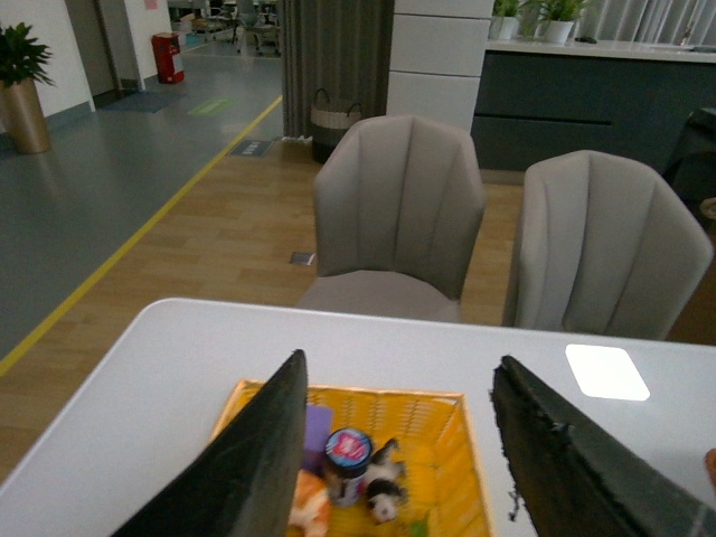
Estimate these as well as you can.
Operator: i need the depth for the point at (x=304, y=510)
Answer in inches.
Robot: 16.7 inches
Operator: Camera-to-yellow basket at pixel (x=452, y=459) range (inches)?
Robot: 18.9 inches
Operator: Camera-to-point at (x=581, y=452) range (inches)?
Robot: 2.7 inches
